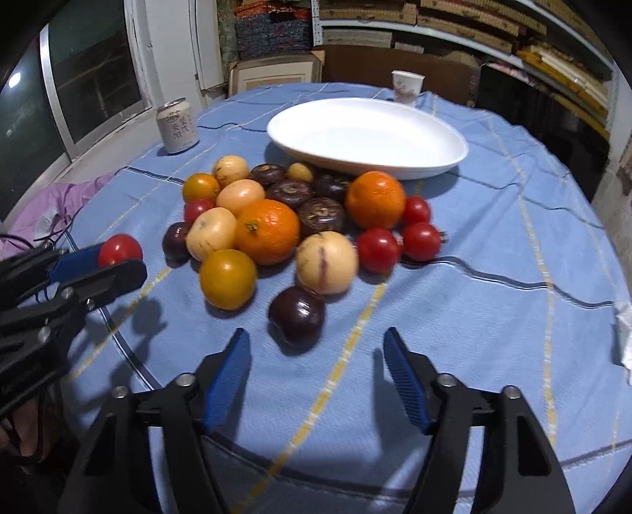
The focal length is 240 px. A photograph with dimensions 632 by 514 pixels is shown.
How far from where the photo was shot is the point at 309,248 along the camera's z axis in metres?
0.145

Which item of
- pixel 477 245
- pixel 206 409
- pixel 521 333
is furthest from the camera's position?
pixel 477 245

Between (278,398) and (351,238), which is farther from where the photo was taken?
(351,238)

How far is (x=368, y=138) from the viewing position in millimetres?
293

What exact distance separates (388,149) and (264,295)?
0.785 ft

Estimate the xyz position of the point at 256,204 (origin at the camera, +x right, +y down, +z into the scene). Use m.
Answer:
(-0.042, -0.045, 0.160)

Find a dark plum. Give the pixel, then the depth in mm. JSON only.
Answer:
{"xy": [296, 316], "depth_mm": 123}

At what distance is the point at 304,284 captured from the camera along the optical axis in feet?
0.485

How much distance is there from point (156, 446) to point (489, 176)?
1.433 feet

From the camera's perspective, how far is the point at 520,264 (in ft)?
0.540

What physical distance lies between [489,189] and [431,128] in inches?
5.32

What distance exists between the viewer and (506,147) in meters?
0.339

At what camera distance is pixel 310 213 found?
0.576 feet

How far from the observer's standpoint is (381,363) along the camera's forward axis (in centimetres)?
12.7

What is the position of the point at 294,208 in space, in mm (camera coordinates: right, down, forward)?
(-19, -50, 195)

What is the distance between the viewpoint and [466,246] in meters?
0.175

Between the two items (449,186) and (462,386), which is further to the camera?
(449,186)

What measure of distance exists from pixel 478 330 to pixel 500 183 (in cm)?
23.1
